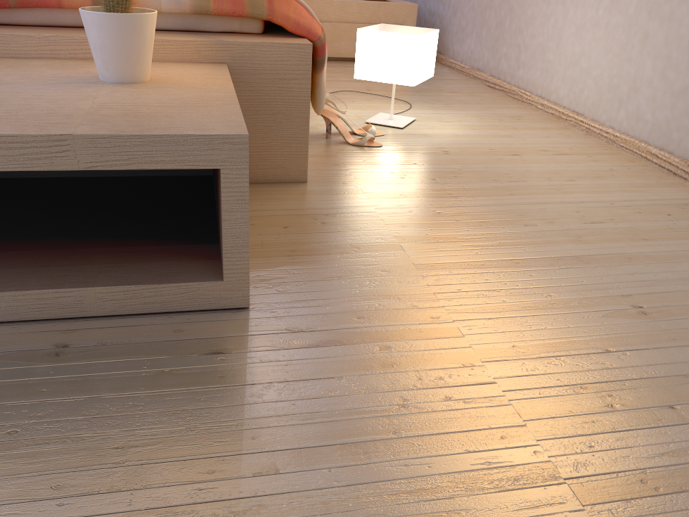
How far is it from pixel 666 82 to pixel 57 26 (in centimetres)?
180

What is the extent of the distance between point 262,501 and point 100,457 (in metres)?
0.21

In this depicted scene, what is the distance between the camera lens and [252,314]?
1059 mm

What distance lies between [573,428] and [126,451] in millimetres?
582

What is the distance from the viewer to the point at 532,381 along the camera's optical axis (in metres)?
0.94

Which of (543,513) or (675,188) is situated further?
(675,188)

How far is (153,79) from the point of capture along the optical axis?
128 centimetres

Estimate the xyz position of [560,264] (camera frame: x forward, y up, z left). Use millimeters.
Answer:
(1313, -12, -454)

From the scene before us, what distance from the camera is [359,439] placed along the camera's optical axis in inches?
31.5

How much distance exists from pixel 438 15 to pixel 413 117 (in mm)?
1682

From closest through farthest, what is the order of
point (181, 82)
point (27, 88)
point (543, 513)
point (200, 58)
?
point (543, 513) < point (27, 88) < point (181, 82) < point (200, 58)

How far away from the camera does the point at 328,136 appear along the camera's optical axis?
209 cm

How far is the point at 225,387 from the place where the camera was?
2.88 ft

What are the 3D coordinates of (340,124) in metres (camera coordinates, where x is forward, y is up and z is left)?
(2.06, 0.44, 0.01)

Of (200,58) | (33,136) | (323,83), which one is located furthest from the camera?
(323,83)

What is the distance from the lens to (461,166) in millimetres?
1898

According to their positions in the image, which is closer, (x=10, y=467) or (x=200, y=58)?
(x=10, y=467)

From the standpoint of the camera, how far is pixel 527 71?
282 cm

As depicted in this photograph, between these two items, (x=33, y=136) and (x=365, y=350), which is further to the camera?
(x=365, y=350)

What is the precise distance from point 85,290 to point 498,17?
268cm

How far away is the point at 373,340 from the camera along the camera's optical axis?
1010 mm

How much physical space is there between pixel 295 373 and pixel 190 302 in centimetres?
24

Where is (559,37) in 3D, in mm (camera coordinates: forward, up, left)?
(2569, 909, -884)
